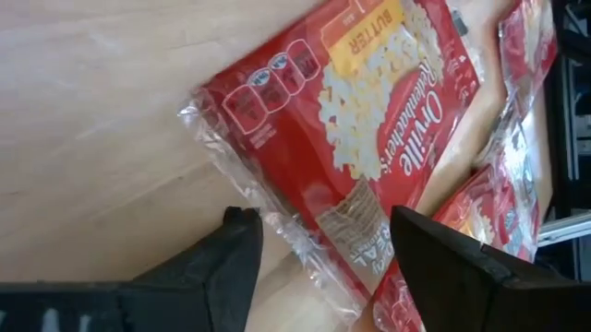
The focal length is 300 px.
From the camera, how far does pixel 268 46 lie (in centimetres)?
8.9

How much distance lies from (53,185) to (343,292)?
0.095 meters

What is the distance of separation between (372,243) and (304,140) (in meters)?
0.053

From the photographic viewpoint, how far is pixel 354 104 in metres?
0.111

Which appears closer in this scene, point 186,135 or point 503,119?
point 186,135

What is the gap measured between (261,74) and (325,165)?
0.036m

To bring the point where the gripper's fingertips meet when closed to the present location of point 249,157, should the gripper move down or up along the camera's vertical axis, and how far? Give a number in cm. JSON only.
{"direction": "up", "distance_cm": 2.2}

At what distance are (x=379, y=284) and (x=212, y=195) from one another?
0.083 m

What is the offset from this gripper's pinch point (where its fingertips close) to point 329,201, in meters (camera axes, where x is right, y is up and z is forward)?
(0.001, 0.008, -0.006)

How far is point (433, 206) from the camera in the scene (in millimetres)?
174

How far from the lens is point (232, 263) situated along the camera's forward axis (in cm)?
7.1

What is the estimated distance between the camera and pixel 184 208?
76 mm

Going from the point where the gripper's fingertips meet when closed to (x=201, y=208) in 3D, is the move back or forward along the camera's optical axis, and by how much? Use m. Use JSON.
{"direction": "back", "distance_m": 0.030}

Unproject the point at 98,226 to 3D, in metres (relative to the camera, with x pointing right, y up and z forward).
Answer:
(-0.044, -0.013, 0.065)

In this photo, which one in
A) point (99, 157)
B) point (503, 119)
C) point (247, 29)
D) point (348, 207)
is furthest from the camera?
point (503, 119)

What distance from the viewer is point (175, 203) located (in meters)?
0.075

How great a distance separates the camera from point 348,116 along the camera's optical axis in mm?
109

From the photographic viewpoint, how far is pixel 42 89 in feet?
0.192

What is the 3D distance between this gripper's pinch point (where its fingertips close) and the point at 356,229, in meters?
0.013

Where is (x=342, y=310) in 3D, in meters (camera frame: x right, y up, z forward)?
(0.017, -0.055, 0.116)

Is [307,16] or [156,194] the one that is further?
[307,16]

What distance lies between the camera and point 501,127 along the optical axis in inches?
9.35

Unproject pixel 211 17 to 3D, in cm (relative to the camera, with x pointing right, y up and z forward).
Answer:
(-2.3, 4.0, 7.9)

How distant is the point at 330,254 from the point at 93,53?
0.291 ft

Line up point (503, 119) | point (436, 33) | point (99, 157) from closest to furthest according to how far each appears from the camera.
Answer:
point (99, 157) → point (436, 33) → point (503, 119)

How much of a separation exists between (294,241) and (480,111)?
7.51 inches

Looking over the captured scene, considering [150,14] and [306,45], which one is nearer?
[150,14]
